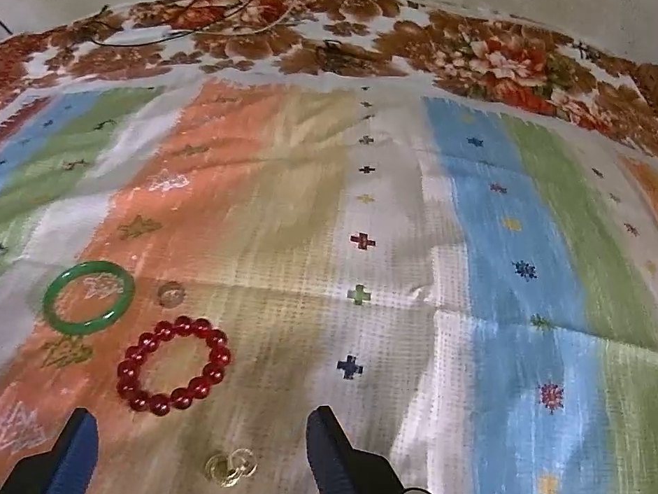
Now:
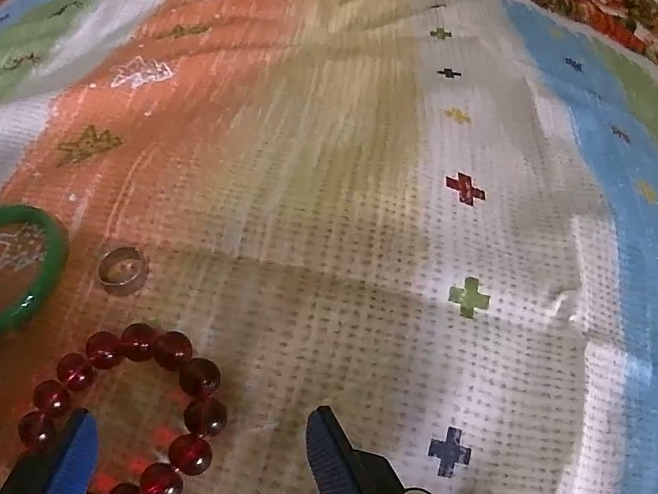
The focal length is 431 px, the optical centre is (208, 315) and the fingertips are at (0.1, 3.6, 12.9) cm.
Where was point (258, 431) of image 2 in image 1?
[247, 362]
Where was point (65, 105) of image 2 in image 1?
[120, 201]
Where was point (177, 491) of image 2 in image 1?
[207, 391]
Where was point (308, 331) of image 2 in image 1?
[270, 316]
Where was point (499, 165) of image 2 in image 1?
[389, 224]
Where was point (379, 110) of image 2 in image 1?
[315, 200]
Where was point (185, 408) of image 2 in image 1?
[209, 354]
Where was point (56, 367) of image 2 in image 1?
[136, 340]
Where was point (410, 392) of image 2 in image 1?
[325, 340]
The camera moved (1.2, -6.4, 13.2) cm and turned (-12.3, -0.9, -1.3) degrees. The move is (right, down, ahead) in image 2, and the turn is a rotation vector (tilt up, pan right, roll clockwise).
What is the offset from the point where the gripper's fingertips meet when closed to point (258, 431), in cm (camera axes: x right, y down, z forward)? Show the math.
In image 1: (247, 362)
Lens distortion: small
Without the rotation = (247, 362) rotated by (12.3, 0.9, 1.3) degrees = (254, 270)
Parallax in y = 270 - 431 = -161 px
Pixels from centre = 270 - 315 = -45 px
Depth = (focal length × move down - pixels from centre × move ahead) / parallax = (431 × (-6.4) - (-45) × 13.2) / (-161) = (-2758.4 - (-594)) / (-161) = -2164.4 / (-161) = 13.4 cm
Right of the camera = (x - centre x) × depth / focal length = (258 - 208) × 13.4 / 431 = 1.6 cm
Down from the camera = (y - centre y) × depth / focal length = (431 - 315) × 13.4 / 431 = 3.6 cm
Offset = (right, down, depth) - fingertips = (1.6, 3.6, 13.4) - (0.1, 3.6, 12.9) = (1.5, 0.0, 0.5) cm
Between the fingers? maybe
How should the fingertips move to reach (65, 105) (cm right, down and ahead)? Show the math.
In image 1: (120, 201)
Lens distortion: too large to triangulate
Estimated depth ≈ 23.5 cm
Right of the camera ≈ -8.9 cm
Down from the camera ≈ -13.1 cm
Offset = (right, down, depth) - fingertips = (-8.9, -13.1, 23.5) - (0.1, 3.6, 12.9) = (-9.0, -16.7, 10.6) cm
Between the fingers? no
